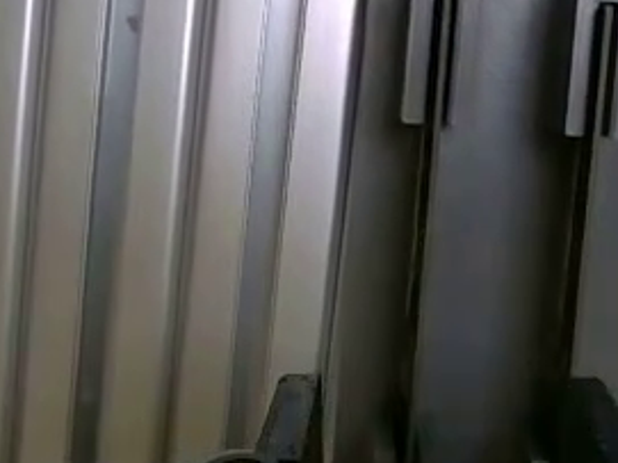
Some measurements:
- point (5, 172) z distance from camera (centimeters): 23.2
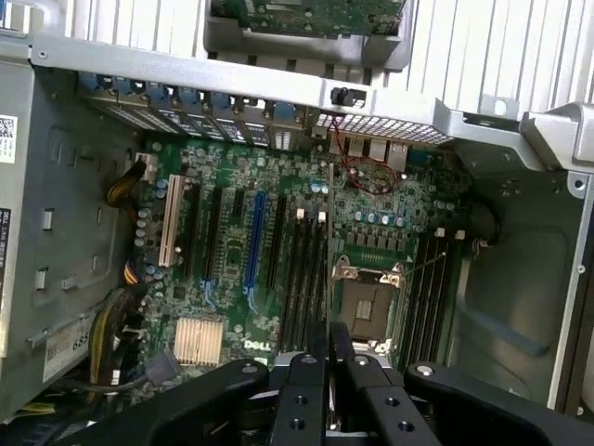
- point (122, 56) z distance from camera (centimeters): 19.7
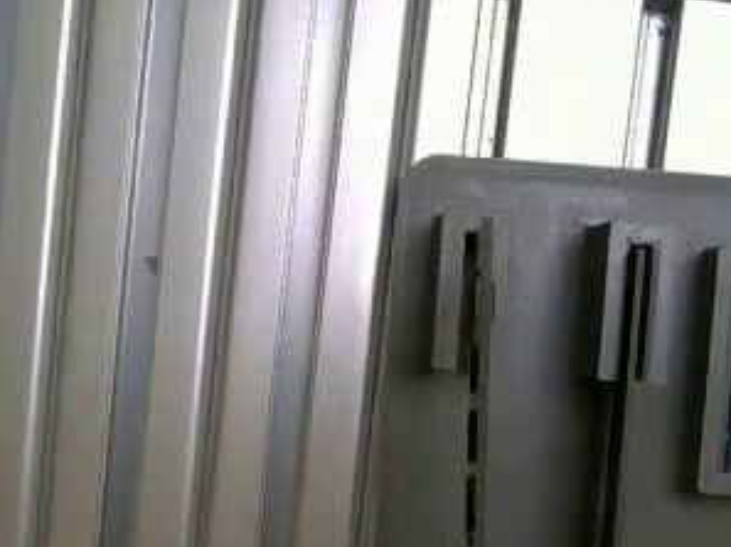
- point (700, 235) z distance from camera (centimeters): 23.2
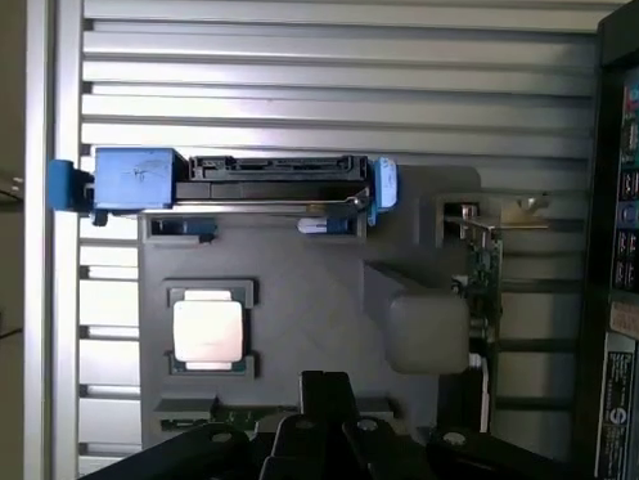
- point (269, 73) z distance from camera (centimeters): 32.5
